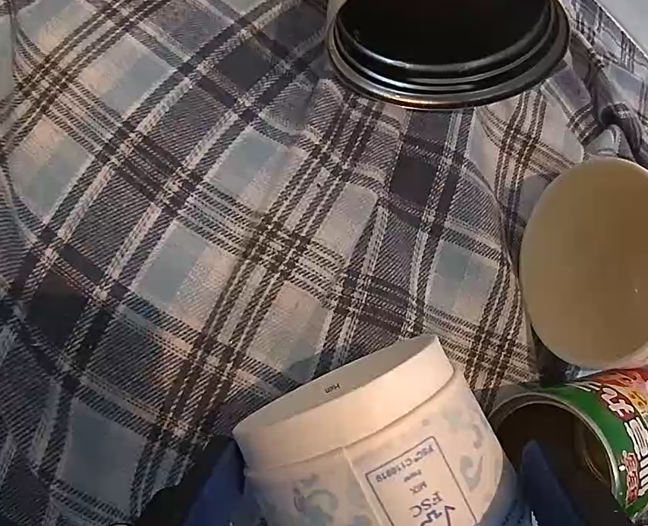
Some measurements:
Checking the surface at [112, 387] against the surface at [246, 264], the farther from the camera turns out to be the surface at [246, 264].
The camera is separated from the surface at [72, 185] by 5.2 inches.
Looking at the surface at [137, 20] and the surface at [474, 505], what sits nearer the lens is the surface at [474, 505].
